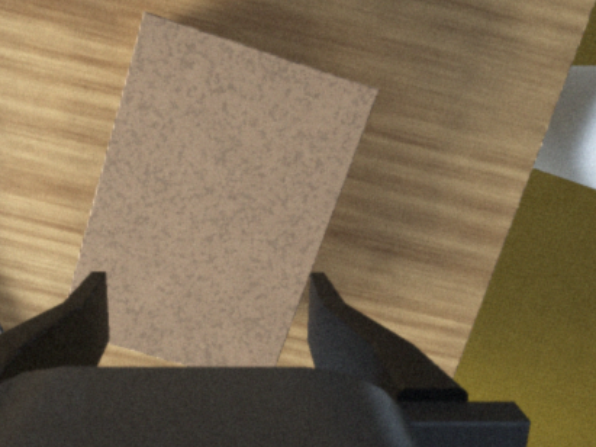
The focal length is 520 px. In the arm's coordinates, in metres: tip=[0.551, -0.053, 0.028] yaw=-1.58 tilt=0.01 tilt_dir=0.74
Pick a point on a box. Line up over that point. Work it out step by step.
Box: pixel (216, 195)
Spot straight below the gripper: (219, 208)
Error right in the image ≈ -0.002 m
Error up in the image ≈ 0.006 m
Image right, in the arm's axes = (cos(yaw), sin(yaw)) = (cos(-1.58), sin(-1.58)) = (-0.009, -1.000)
Image up, in the arm's axes = (-sin(yaw), cos(yaw)) = (1.000, -0.009)
Move = error right · image right + error up · image up = -0.002 · (-0.009, -1.000) + 0.006 · (1.000, -0.009) = (0.006, 0.002) m
New position = tip + move = (0.551, -0.053) + (0.006, 0.002) = (0.557, -0.051) m
Length of the move = √(0.006² + 0.002²) = 0.006 m
Lined up before moving (within 0.02 m)? 0.006 < 0.02, so yes
